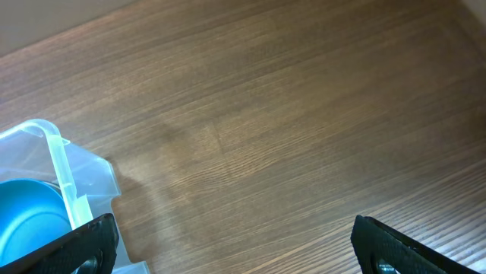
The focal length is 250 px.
Find: distance between gripper tips and the blue bowl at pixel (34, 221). (in centimeters) Answer in JSON. -> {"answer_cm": 38.9}
Tell me how much farther the gripper must advance to line up with the container at pixel (41, 157). (in centimeters) Answer in JSON. -> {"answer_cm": 19.8}
Which way is the container at pixel (41, 157), left or right of the gripper jaws? Answer in JSON. -> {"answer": "left"}
